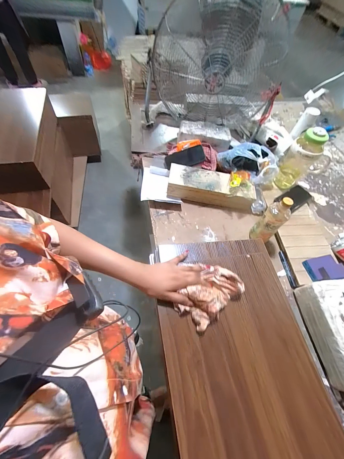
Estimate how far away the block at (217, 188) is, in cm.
78.5
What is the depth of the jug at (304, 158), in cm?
77.4
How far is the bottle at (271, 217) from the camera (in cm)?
65.9
